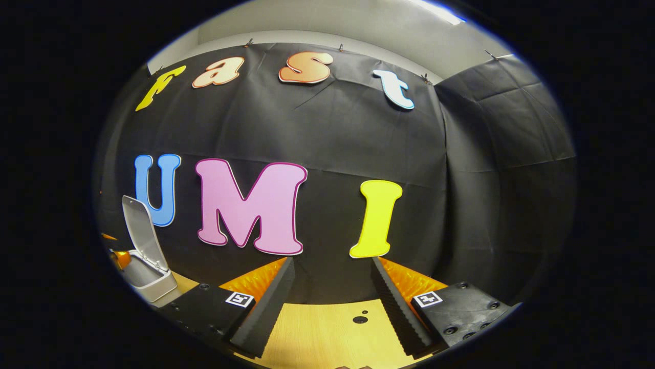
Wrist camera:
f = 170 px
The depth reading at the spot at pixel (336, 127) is 46.4 centimeters.
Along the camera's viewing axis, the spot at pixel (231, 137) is 39.2 centimeters out.
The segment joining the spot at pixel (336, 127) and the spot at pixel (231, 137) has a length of 31.8 centimeters.
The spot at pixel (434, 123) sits 59.0 centimeters from the camera.
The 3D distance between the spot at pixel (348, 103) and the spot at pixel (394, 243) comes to 57.6 centimeters.
